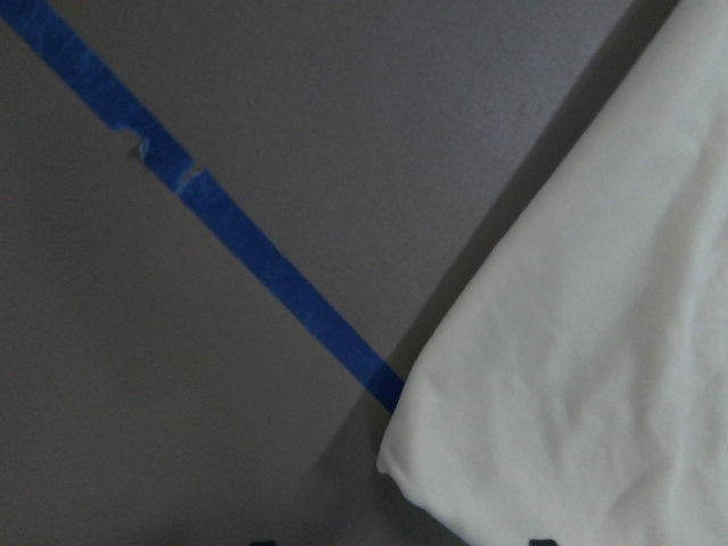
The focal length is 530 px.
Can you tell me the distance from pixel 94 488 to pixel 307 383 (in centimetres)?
6.6

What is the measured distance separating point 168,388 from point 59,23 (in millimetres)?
98

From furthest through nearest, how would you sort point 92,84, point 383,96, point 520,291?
point 520,291 → point 383,96 → point 92,84

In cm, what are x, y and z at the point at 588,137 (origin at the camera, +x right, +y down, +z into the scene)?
(7.7, -4.8, 18.3)

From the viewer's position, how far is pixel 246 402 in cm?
15.8

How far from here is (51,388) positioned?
141mm

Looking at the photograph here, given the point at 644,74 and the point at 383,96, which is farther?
the point at 644,74

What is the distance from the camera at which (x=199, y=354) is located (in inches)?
5.98

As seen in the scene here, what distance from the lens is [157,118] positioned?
139 millimetres

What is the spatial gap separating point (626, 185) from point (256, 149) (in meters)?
0.131

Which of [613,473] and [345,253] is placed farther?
[613,473]

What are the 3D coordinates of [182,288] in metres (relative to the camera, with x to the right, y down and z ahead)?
(-0.051, 0.003, 0.147)

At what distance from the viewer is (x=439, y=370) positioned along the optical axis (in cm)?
17.7

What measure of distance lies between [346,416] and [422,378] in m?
0.028

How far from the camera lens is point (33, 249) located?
0.440ft

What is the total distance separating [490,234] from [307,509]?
10.7 centimetres

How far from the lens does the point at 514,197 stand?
0.177 meters

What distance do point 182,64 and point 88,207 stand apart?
4.5 cm

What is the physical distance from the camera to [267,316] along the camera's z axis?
6.15 inches

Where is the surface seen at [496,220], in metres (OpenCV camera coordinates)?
(0.044, -0.019, 0.176)

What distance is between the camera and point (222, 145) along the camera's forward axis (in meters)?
0.145

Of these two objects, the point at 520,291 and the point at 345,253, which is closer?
the point at 345,253

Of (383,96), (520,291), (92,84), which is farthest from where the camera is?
(520,291)
